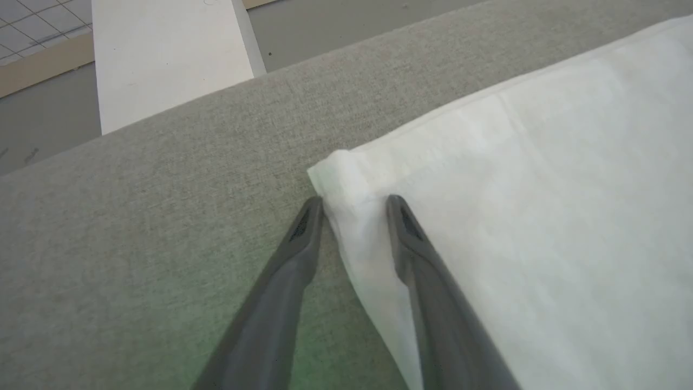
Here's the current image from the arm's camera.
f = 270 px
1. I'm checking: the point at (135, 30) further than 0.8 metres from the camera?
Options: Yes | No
No
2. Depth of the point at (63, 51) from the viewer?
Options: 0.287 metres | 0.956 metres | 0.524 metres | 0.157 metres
0.524 metres
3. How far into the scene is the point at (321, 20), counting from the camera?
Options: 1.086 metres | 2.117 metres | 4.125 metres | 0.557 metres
0.557 metres
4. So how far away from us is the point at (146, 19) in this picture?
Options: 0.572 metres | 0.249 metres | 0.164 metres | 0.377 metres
0.377 metres
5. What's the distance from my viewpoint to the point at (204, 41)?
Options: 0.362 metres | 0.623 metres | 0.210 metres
0.362 metres
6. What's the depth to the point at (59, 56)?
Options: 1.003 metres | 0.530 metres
0.530 metres
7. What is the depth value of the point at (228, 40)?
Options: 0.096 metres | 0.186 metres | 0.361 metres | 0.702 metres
0.361 metres
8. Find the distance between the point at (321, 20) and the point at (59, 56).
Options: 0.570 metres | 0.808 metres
0.570 metres
